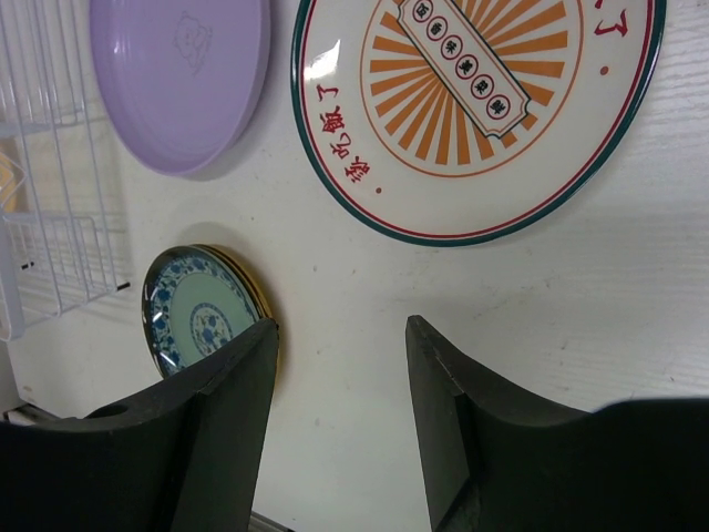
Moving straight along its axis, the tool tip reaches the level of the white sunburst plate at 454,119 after 116 mm.
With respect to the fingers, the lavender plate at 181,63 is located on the left.
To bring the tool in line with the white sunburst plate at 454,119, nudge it right.
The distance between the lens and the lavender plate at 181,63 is 338 mm.
